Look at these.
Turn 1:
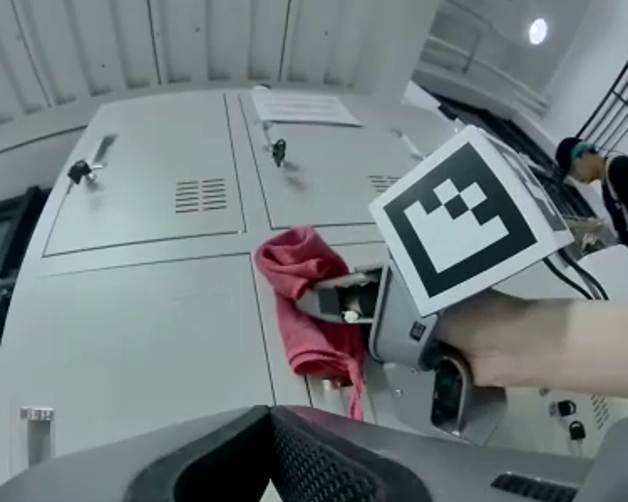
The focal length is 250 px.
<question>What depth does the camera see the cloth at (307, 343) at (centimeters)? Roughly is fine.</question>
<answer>20</answer>
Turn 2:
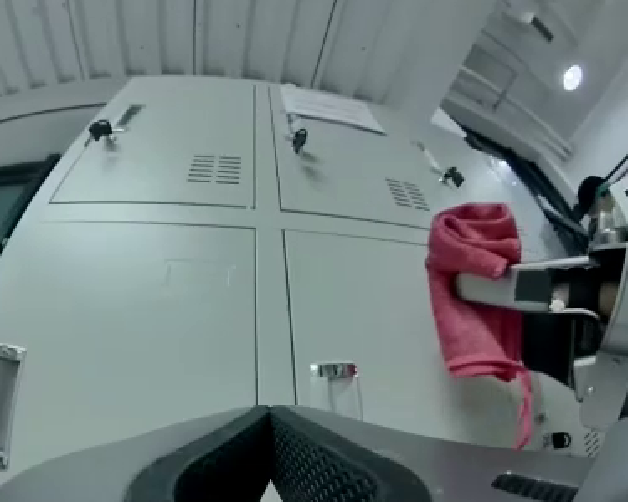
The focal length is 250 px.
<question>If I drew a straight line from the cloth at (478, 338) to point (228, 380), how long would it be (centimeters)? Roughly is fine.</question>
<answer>19</answer>
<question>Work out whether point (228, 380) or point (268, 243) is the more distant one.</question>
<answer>point (268, 243)</answer>
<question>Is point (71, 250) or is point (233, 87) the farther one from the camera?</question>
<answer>point (233, 87)</answer>
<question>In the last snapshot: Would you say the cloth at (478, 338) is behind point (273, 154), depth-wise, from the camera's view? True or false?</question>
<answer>false</answer>
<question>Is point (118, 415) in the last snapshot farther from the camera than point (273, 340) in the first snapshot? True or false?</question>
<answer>false</answer>
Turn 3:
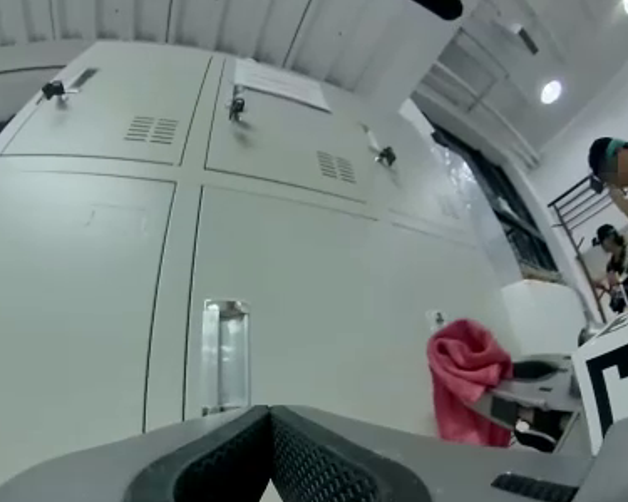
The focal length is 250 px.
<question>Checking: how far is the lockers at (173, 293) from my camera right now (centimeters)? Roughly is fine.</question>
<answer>20</answer>
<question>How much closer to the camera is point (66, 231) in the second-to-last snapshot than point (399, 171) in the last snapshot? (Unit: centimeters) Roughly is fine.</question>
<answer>33</answer>
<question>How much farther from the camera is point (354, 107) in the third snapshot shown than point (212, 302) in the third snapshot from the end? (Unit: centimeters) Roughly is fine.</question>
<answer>39</answer>
